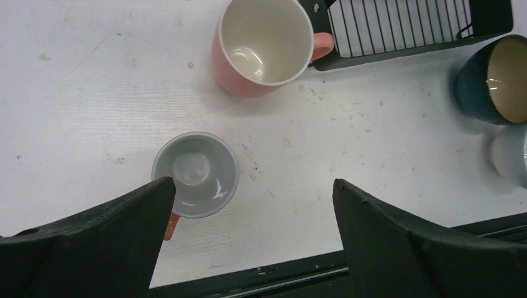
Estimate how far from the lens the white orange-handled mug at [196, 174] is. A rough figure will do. 12 inches.
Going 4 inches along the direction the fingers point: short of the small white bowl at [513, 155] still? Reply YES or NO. YES.
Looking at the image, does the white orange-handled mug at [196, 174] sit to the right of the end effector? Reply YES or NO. NO.
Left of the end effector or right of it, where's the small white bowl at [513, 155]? Right.
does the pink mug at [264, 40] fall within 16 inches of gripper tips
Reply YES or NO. YES.
